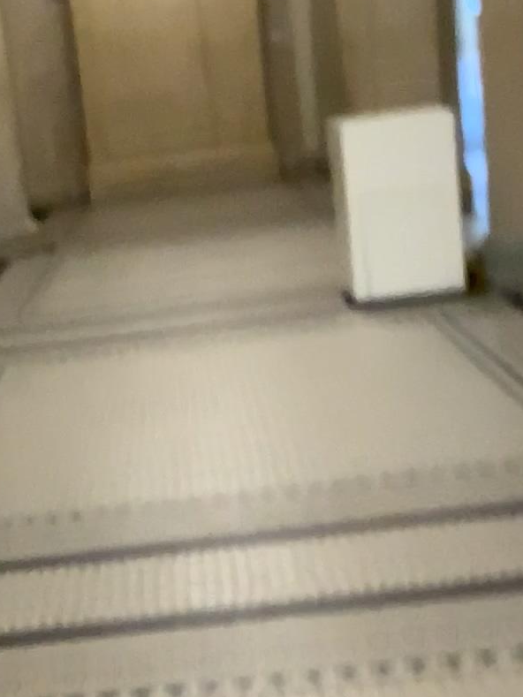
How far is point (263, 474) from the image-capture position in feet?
16.2

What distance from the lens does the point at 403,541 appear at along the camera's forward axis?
423 cm

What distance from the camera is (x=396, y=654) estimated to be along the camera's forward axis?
3.43 meters

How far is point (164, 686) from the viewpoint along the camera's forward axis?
337 cm
